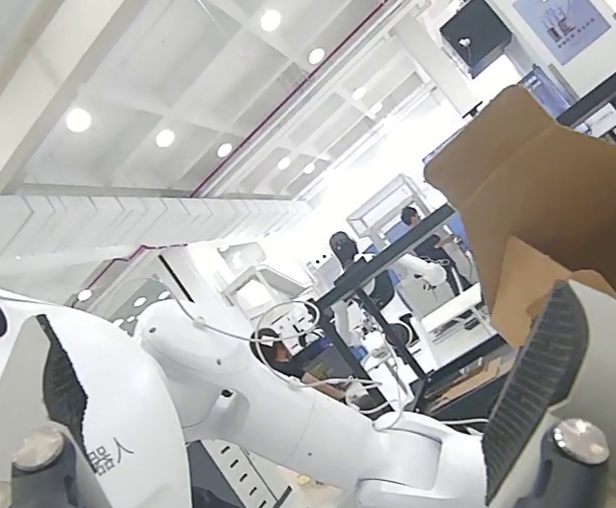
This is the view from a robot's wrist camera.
Does point <191, 403> fall at a range of less than 3 ft from the camera?
yes
Does point <1, 105> fall at a range of less than 20 ft from the camera?
yes
Does point <35, 396> fall at a range of less than 0.5 ft from the camera?
yes
Does point <588, 58> fall at a range of less than 20 ft from the camera?
yes
Does point <276, 216> fall at a range of less than 10 ft from the camera?
no
Does point <3, 468> fall at a range of less than 0.41 ft from the camera?
yes
Please tell me the depth of point <310, 133> as seen from the camera. Report lengths in feet.
It's roughly 20.8 ft from the lens.
dist point <310, 133> to point <276, 216> in feet?
Just about 3.8 ft.
